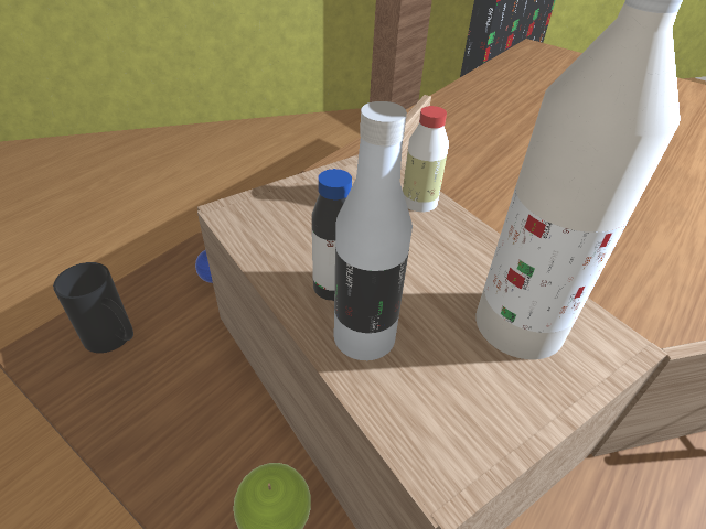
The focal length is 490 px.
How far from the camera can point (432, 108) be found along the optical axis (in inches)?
22.41

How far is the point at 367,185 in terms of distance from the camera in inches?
13.57

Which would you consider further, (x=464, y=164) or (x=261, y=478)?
(x=464, y=164)

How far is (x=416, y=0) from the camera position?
8.136 feet

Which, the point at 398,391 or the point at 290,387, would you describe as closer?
the point at 398,391

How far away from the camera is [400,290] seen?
1.360ft

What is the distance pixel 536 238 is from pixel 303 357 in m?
0.233

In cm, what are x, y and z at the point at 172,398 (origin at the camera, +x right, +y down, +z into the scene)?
(-23.8, 17.6, 64.7)

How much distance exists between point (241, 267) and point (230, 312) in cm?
15.4

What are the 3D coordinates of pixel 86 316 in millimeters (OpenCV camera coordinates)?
(-349, 69, 643)

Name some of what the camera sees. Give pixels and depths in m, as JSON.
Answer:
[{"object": "mug", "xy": [94, 306], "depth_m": 0.638}, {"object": "bottle", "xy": [426, 160], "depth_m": 0.580}]

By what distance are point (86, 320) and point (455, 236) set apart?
0.490 m

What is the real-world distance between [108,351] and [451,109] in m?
1.024

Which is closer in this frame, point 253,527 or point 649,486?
point 253,527

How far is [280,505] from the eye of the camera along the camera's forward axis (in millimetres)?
485

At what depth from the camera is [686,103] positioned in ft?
4.620

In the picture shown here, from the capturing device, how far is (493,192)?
103.3 cm

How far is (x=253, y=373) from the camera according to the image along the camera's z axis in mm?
680
